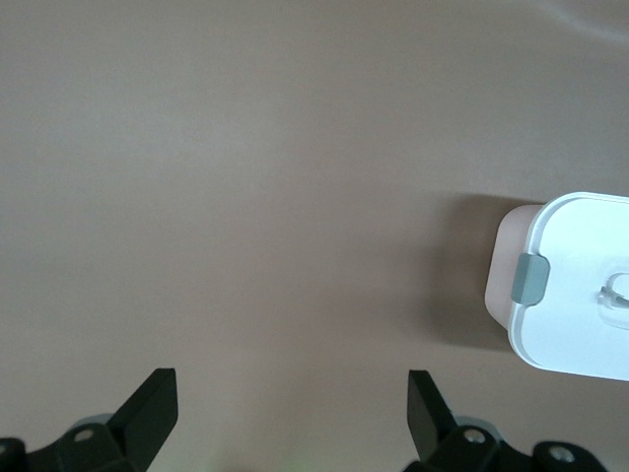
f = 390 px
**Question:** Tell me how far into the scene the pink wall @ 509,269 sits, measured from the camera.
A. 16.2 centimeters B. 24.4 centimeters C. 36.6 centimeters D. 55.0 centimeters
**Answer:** D. 55.0 centimeters

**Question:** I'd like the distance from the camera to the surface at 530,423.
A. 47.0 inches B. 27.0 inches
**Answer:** B. 27.0 inches

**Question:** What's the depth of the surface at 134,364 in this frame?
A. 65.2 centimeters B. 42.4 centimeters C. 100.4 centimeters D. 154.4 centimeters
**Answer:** A. 65.2 centimeters

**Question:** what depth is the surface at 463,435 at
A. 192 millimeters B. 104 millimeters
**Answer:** B. 104 millimeters

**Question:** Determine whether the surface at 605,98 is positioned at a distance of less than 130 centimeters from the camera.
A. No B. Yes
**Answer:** B. Yes

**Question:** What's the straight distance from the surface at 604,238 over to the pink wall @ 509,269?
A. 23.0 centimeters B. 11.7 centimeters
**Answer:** B. 11.7 centimeters

